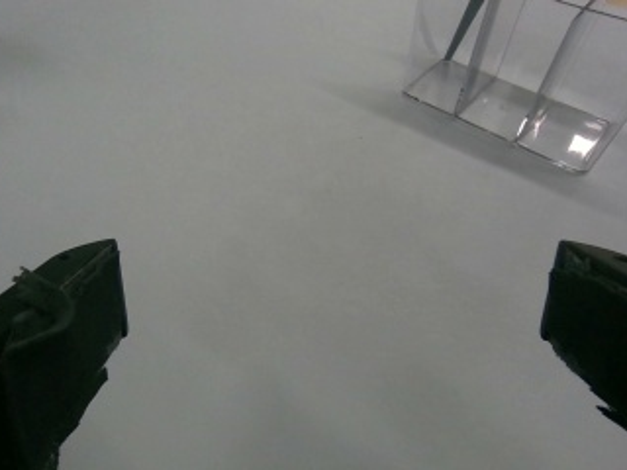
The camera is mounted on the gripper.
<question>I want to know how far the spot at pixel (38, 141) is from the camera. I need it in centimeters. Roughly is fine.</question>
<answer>29 centimeters from the camera.</answer>
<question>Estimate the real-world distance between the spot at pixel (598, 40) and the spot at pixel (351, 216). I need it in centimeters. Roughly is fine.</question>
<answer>About 15 centimeters, straight-line.</answer>
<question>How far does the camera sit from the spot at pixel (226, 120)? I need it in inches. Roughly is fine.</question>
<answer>Depth: 12 inches.</answer>
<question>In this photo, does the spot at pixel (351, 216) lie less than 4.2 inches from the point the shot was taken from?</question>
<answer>nope</answer>
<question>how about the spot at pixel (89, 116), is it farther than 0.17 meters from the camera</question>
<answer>yep</answer>
